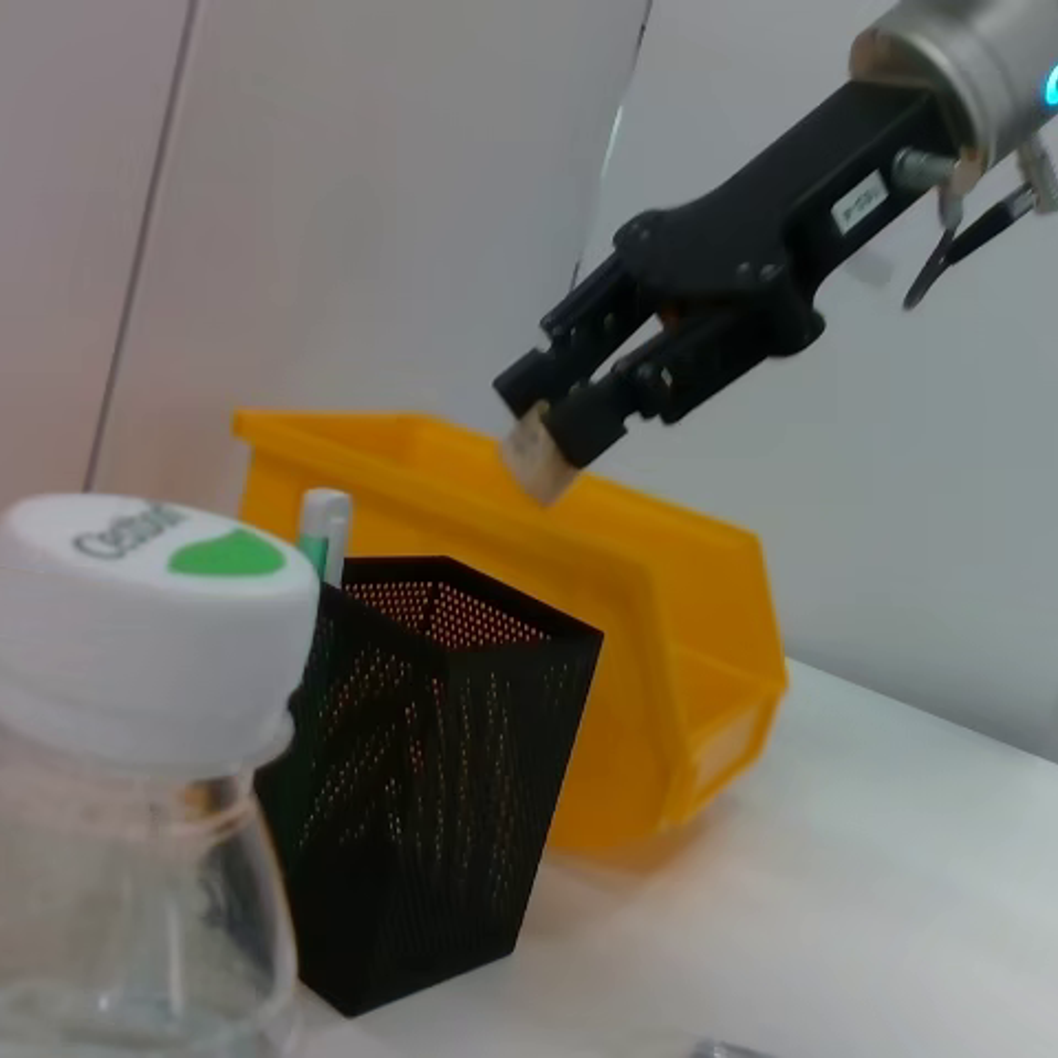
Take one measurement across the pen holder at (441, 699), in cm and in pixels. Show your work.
Actual span ≈ 14.1 cm
Edges: (341, 1013), (472, 571)
Span in the image = √((472 - 341)² + (1013 - 571)²) = 461 px
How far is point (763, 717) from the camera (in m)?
0.590
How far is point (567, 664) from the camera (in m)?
0.395
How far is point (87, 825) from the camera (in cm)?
13.1
